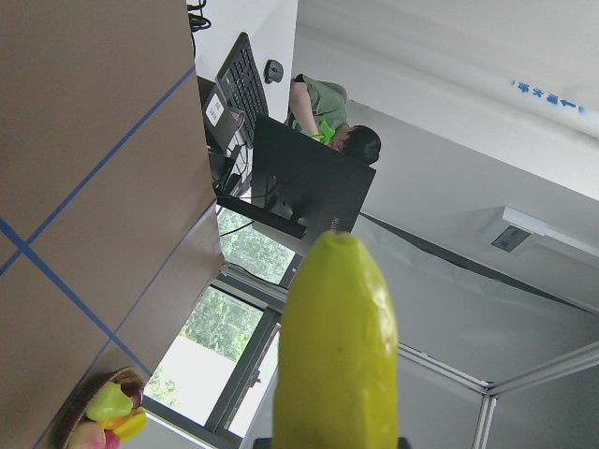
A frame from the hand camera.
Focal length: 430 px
The camera sees the point at (105,326) at a depth of 84.5 centimeters.
Of the pair the point at (431,155) and the point at (94,190), the one farther out is the point at (431,155).
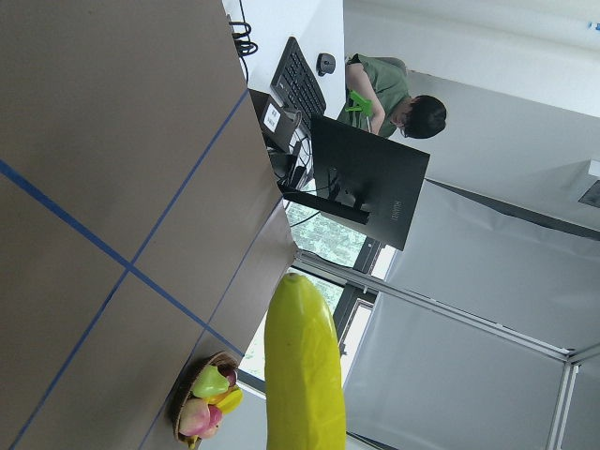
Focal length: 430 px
The camera sees the point at (52,185) at a depth of 50.3 centimeters.
Of the pair the point at (120,345) and the point at (136,43), the one farther out is the point at (120,345).
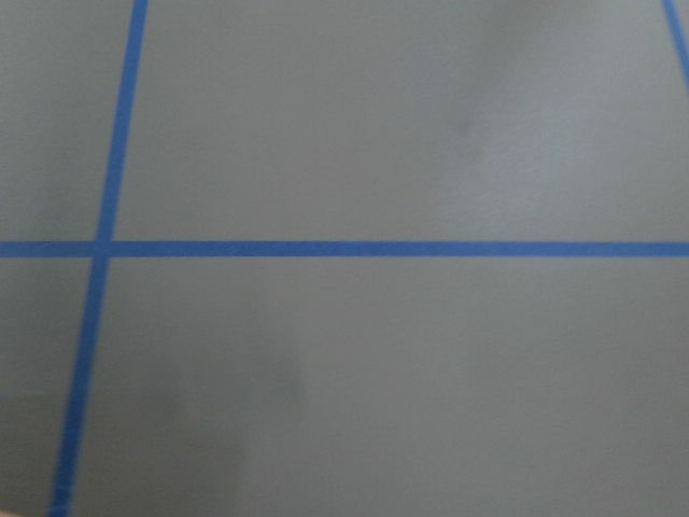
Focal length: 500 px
The camera sees the point at (361,287) at a depth of 29.5 centimeters.
Of the pair the point at (168,429) and the point at (570,262), the one farther out is the point at (570,262).
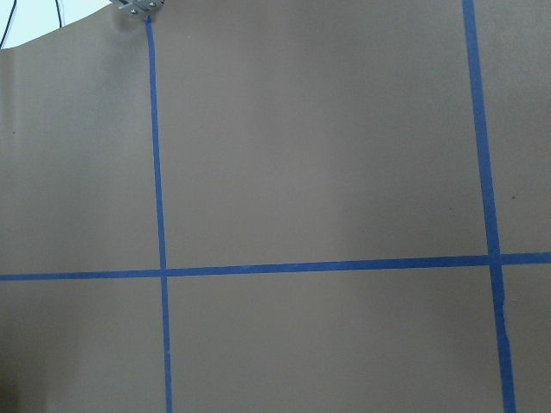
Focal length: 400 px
The camera sees the point at (515,123) at a depth of 37.4 centimeters.
Of the pair the point at (3,108) and the point at (205,250), the one farther out is the point at (3,108).
